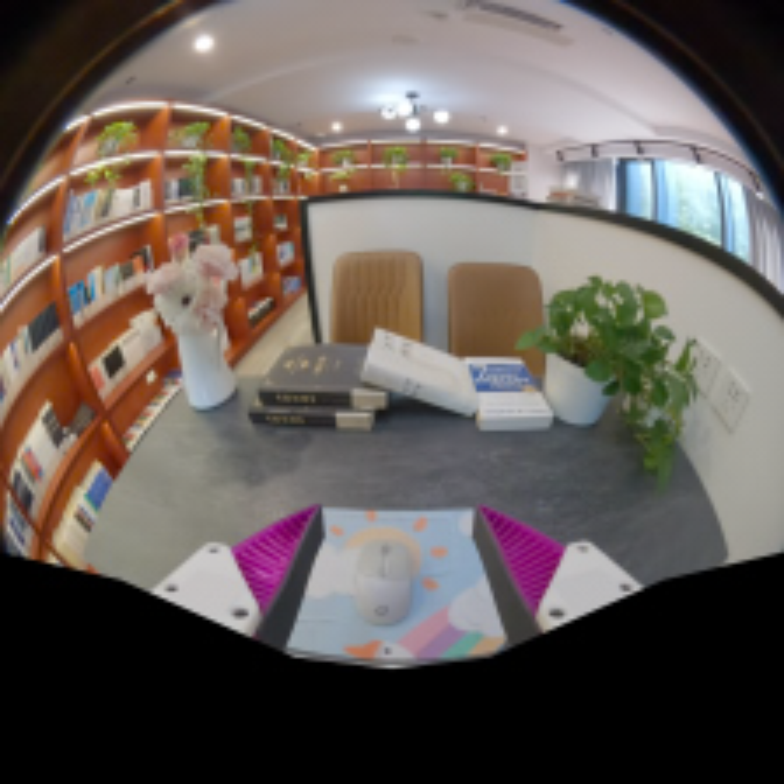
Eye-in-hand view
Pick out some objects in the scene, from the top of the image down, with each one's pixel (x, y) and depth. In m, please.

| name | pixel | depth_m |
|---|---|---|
| green potted plant | [393, 159] | 3.548 |
| green potted plant | [502, 162] | 3.346 |
| green potted plant | [460, 183] | 3.675 |
| pink flower | [211, 260] | 0.412 |
| brown chair | [369, 288] | 1.335 |
| brown chair | [491, 306] | 1.071 |
| green potted plant | [600, 341] | 0.420 |
| white book | [393, 362] | 0.531 |
| black book | [330, 372] | 0.565 |
| white vase | [208, 379] | 0.569 |
| white vase | [568, 390] | 0.483 |
| white book | [509, 393] | 0.555 |
| black book | [260, 414] | 0.535 |
| white computer mouse | [383, 582] | 0.276 |
| colorful mouse pad | [456, 614] | 0.265 |

